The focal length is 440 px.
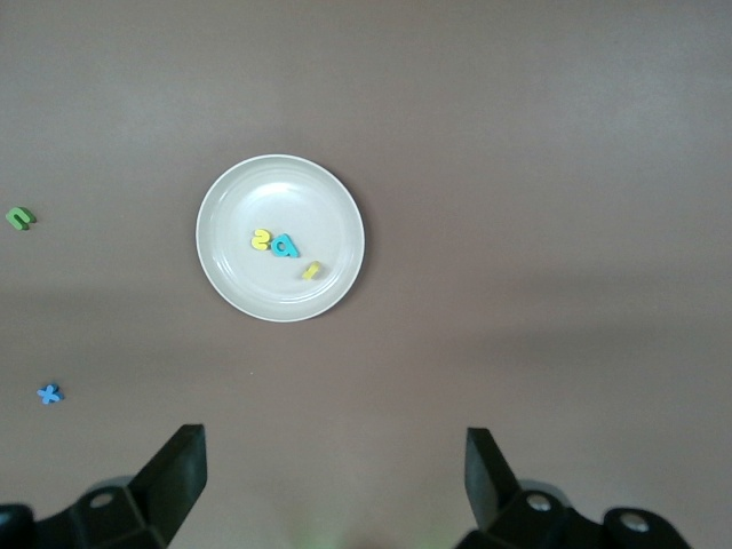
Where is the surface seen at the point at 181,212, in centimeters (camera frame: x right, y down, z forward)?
(-23.0, -7.9, 54.1)

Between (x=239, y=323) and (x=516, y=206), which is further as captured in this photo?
(x=239, y=323)

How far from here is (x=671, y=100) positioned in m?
0.497

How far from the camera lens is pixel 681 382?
57.2 cm

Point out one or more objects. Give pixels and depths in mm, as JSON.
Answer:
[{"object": "beige plate", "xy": [229, 200], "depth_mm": 526}]

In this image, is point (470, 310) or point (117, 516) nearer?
point (117, 516)

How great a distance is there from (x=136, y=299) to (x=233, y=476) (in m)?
0.282

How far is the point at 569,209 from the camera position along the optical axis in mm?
527

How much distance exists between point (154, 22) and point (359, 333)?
0.433 meters

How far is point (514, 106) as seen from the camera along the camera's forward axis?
0.504m

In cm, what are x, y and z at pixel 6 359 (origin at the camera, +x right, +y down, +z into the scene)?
(-49.0, 11.3, 59.2)

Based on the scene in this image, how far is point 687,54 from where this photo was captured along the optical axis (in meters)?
0.487

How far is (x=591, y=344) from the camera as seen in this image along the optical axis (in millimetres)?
564

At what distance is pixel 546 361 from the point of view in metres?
0.571

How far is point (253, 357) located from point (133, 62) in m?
0.381

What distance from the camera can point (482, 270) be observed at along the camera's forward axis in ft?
1.793

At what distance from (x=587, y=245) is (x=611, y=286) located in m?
0.062

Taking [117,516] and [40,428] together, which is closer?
[117,516]
